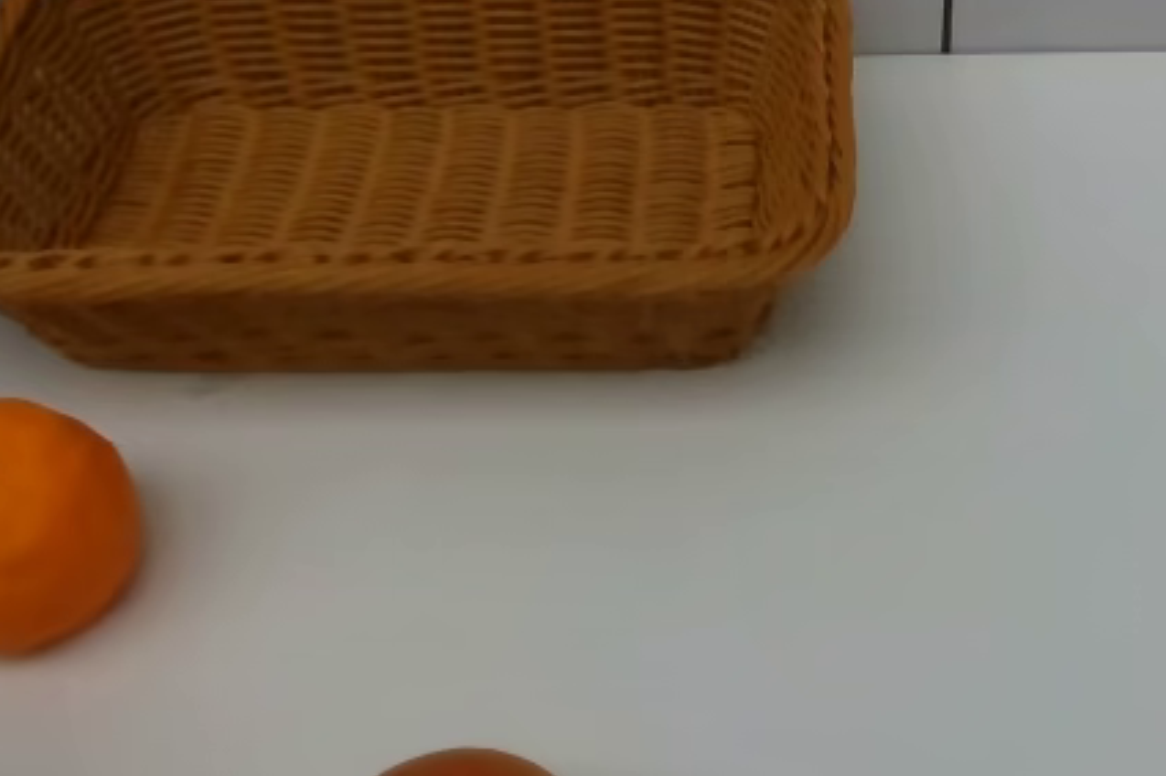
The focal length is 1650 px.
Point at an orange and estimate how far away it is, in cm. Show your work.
Pixel: (37, 497)
Endpoints: (39, 407), (39, 645)
Apparent size = 645 - 407 = 238 px
True size ≈ 6.7 cm
Distance from the camera = focal length * true size / apparent size = 1650 * 6.7 / 238 = 46.4 cm
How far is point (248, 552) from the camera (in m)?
0.503
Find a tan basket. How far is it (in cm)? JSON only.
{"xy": [262, 149], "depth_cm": 61.7}
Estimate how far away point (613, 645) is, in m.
0.474
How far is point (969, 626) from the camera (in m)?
0.474
